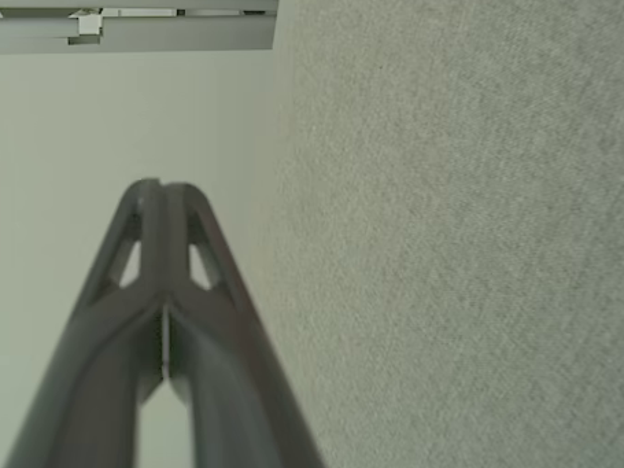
How far is pixel (432, 113) from me, looking through this camera? Pixel (432, 113) sits about 237 mm away.
Who's farther from the camera here, pixel (354, 279) or pixel (406, 173)? My answer is pixel (354, 279).
Pick the nearer of pixel (373, 284) and pixel (571, 328). Pixel (571, 328), by the look of it.
Between pixel (534, 405) and pixel (391, 431), what's closest to the camera? The closer one is pixel (534, 405).
